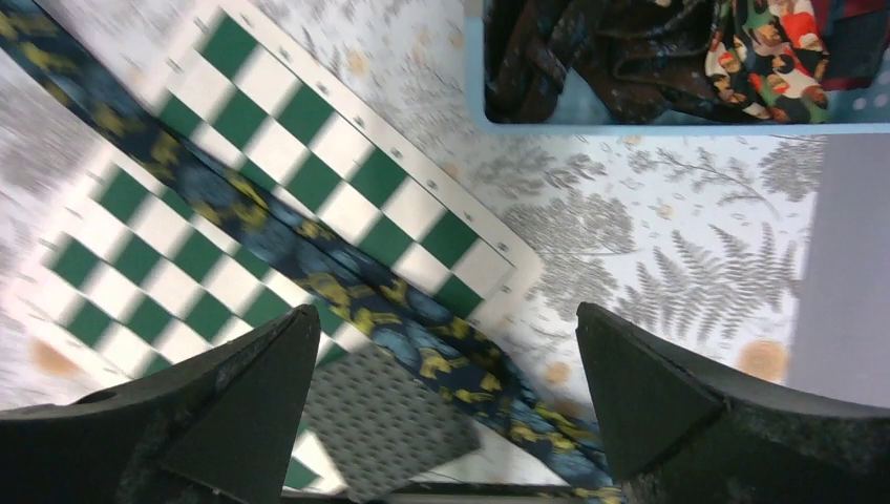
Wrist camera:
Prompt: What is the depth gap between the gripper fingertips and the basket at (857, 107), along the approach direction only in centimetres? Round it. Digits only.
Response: 19

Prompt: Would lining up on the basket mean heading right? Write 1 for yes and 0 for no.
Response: 1

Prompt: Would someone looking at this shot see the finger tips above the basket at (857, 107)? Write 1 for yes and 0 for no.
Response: 0

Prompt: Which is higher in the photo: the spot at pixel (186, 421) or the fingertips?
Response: the fingertips

